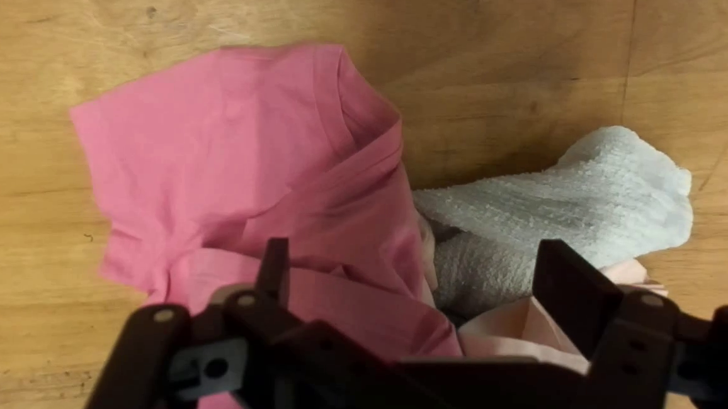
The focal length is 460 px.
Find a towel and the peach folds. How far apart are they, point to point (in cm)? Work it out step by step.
Towel: pixel (601, 207), depth ≈ 20.9 cm
Peach folds: pixel (504, 321), depth ≈ 22.9 cm
Offset in the image plane ≈ 6.8 cm
Depth offset = 22.9 - 20.9 = 2.0 cm
Distance = √(offset in the image plane² + depth offset²) = √(6.8² + 2.0²) = 7.1 cm
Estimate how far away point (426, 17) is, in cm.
23.5
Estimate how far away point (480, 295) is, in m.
0.243
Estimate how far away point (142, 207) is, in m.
0.249
